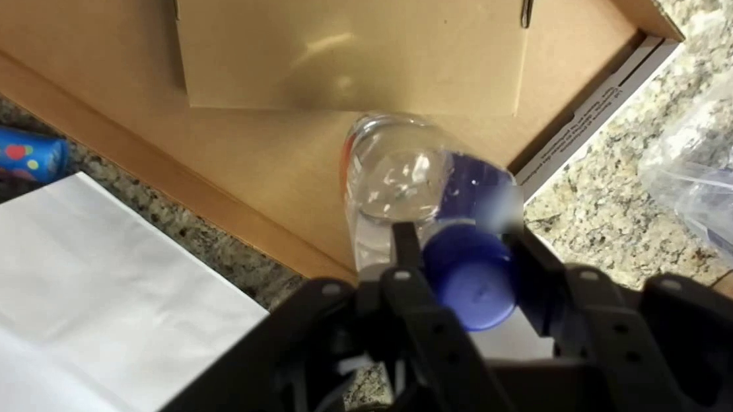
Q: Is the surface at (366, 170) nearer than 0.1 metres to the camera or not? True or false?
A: False
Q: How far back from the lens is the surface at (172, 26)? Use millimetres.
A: Depth: 345 millimetres.
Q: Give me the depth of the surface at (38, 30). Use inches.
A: I'd say 13.3 inches.
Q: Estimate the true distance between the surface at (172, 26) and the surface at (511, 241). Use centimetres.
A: About 29.5 centimetres, straight-line.
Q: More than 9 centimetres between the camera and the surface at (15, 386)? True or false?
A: True
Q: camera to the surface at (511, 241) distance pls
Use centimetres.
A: I'd say 16.0 centimetres.
